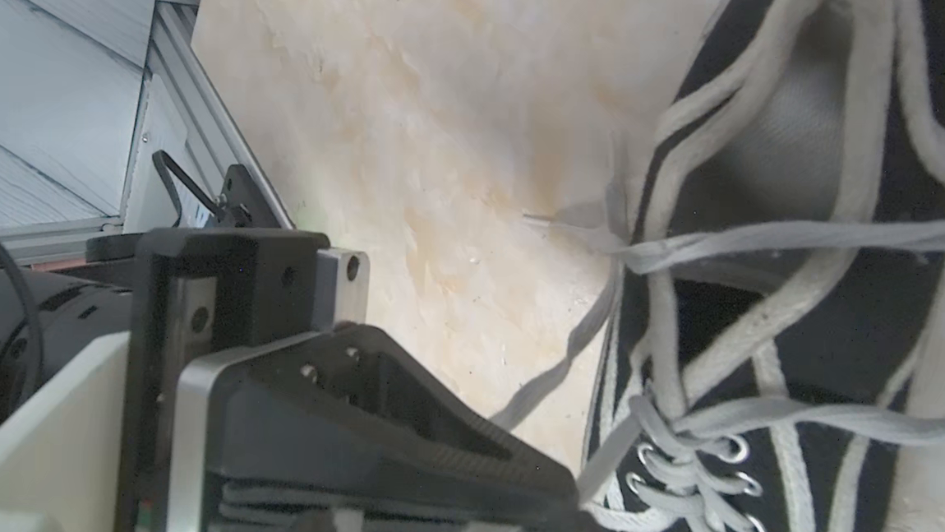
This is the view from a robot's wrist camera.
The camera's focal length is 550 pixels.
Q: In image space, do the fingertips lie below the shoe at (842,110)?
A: Yes.
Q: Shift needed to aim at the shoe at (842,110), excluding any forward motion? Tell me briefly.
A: The move is 8.7 cm right and 5.1 cm up.
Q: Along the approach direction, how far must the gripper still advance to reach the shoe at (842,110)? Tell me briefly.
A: Around 5.6 cm to go.
